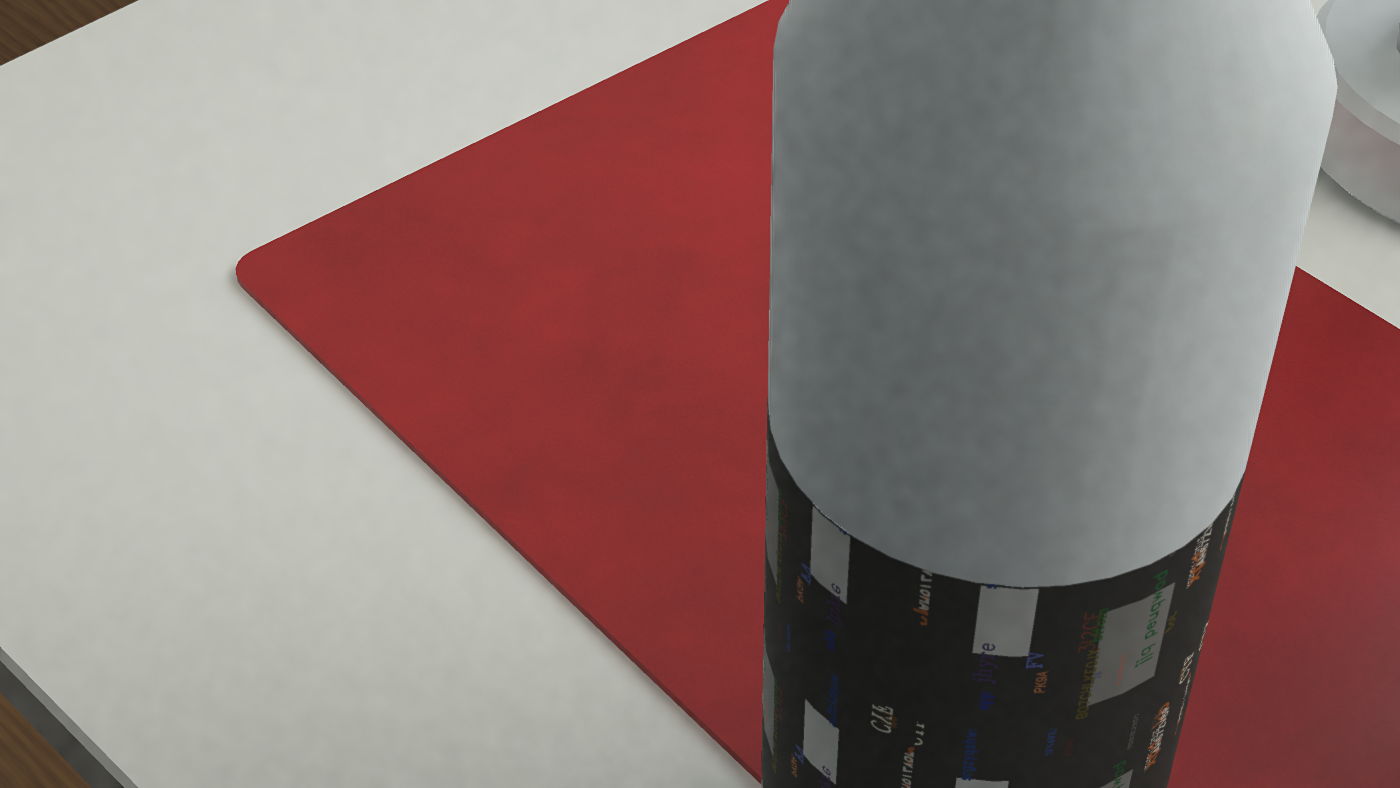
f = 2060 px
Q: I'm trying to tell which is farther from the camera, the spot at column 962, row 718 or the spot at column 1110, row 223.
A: The spot at column 962, row 718
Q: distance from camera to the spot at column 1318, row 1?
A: 75.7 centimetres
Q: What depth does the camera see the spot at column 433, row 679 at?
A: 53.4 centimetres
